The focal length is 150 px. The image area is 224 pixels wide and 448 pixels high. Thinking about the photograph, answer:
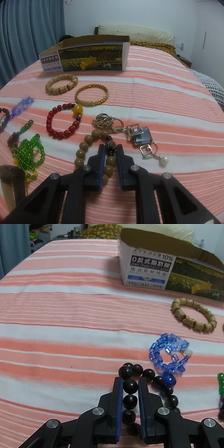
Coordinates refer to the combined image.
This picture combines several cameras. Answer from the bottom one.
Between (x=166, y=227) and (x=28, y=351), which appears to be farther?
(x=166, y=227)

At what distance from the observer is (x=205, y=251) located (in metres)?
0.36

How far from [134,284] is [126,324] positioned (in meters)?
0.12

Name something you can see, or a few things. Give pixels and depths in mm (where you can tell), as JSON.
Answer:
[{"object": "black bead bracelet", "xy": [130, 400]}, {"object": "open cardboard box", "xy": [175, 265], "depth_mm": 246}, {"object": "blue crystal bracelet", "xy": [167, 354]}]

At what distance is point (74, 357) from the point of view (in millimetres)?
159

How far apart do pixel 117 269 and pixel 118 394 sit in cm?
31.4

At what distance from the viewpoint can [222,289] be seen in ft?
0.91

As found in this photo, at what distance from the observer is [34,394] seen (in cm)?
12.4

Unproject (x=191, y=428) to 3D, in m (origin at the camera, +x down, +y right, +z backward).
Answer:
(0.046, 0.039, -0.057)

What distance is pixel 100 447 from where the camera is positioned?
9.8cm

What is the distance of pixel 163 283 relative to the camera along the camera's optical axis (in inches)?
10.89

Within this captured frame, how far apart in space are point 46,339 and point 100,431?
138 millimetres

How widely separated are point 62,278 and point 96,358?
20.8 centimetres

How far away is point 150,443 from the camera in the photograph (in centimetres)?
5.9

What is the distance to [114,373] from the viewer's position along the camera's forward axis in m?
0.15

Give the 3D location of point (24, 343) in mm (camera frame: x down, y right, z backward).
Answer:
(8, -110, -164)

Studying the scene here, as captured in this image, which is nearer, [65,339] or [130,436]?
[130,436]
